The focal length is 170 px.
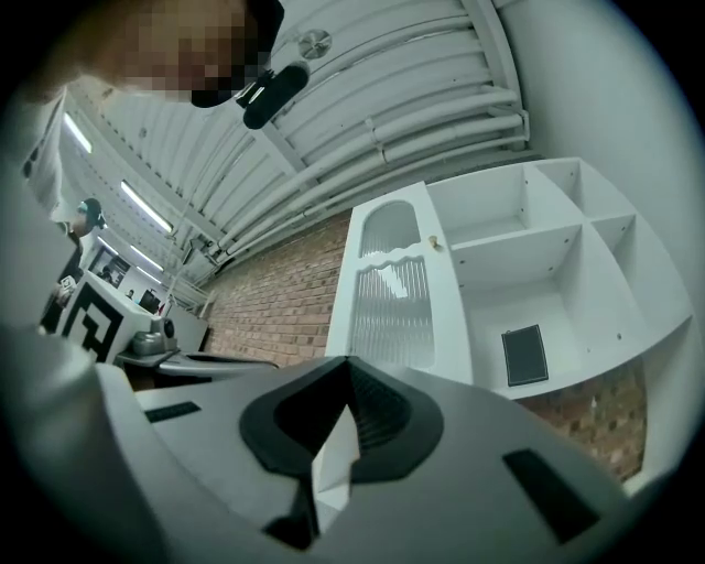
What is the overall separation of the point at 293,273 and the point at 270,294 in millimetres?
268

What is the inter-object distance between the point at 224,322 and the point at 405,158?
2.241 m

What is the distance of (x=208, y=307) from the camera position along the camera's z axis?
206.2 centimetres

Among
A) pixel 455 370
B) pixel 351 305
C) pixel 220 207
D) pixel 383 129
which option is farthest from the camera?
pixel 220 207

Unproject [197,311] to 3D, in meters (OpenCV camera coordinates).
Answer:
(-2.903, 0.634, 2.446)

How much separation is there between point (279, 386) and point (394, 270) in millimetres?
387

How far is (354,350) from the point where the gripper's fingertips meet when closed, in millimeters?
267

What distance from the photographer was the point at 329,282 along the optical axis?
0.986 m

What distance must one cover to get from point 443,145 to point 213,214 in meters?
2.946

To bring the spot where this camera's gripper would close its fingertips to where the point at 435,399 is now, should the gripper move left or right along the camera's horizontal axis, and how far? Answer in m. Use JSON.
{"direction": "right", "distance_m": 0.041}

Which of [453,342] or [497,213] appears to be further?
[497,213]

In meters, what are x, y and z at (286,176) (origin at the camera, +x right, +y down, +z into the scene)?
(-0.674, -1.056, 1.520)

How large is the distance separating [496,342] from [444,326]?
29.4cm

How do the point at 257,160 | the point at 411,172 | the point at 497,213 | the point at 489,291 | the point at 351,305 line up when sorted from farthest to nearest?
1. the point at 257,160
2. the point at 411,172
3. the point at 497,213
4. the point at 489,291
5. the point at 351,305

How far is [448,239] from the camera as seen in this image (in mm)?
649

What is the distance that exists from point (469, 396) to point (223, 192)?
2.634 metres

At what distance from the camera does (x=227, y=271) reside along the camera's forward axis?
2494 millimetres

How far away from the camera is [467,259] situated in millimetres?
371

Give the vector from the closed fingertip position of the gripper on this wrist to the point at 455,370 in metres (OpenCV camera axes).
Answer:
(0.176, 0.098, 0.117)

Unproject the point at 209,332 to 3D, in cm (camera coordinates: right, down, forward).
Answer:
(-173.5, 66.8, 162.0)

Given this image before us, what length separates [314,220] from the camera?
1542mm

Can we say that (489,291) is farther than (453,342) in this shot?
Yes

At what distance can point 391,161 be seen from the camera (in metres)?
0.971

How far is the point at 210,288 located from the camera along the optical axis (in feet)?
8.706

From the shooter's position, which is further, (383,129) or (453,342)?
(383,129)

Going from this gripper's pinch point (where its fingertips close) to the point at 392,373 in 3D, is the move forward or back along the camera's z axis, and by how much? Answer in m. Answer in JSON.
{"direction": "back", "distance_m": 0.026}

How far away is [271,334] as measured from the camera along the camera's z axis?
3.285 ft
